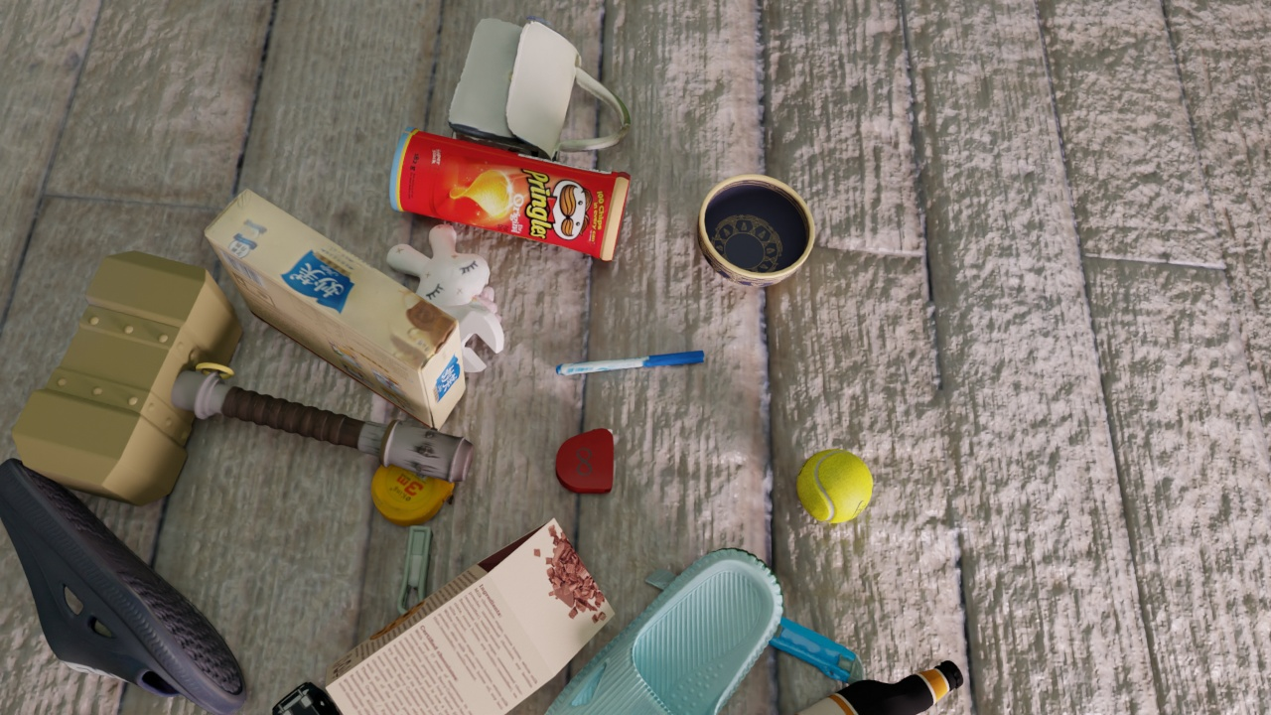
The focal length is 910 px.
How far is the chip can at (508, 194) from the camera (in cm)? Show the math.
Edges: (392, 168), (624, 217)
Physical size across the view ~ 22.6 cm
Size in the image = sqrt((624 - 392)**2 + (217 - 168)**2) = 237 px
Distance from the camera = focal length * physical size / size in the image = 910 * 22.6 / 237 = 86.8 cm
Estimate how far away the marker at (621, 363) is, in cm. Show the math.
Edges: (555, 371), (704, 356)
Physical size across the view ~ 14.1 cm
Size in the image = sqrt((704 - 555)**2 + (371 - 356)**2) = 150 px
Distance from the camera = focal length * physical size / size in the image = 910 * 14.1 / 150 = 85.5 cm
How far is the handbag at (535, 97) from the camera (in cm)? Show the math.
Edges: (448, 109), (628, 109)
Physical size across the view ~ 18.1 cm
Size in the image = 628 - 448 = 180 px
Distance from the camera = focal length * physical size / size in the image = 910 * 18.1 / 180 = 91.5 cm
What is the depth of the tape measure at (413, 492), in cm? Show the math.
Edges: (373, 475), (451, 497)
Physical size across the view ~ 7.0 cm
Size in the image = sqrt((451 - 373)**2 + (497 - 475)**2) = 81 px
Distance from the camera = focal length * physical size / size in the image = 910 * 7.0 / 81 = 78.6 cm
